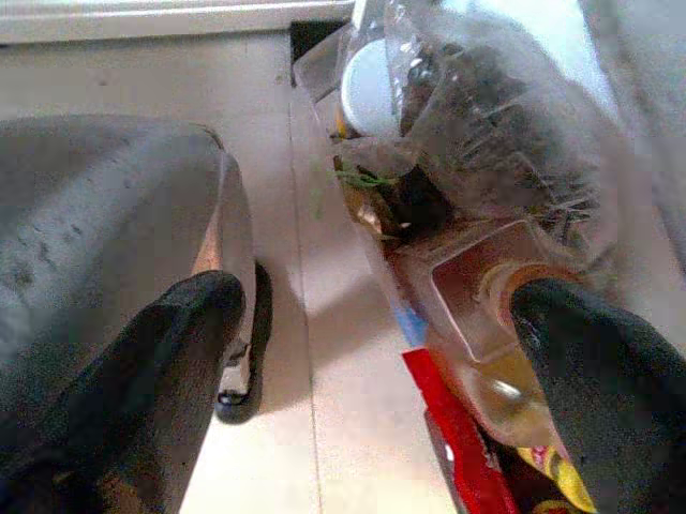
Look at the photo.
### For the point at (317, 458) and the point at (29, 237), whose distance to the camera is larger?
That would be the point at (317, 458).

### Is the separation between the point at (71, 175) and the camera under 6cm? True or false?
false

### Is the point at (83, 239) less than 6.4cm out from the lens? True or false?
false

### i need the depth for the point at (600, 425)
Somewhere near 7.5cm.

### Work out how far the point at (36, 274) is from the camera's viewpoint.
Close to 9.3cm.

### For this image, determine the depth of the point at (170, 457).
Approximately 6.8cm.

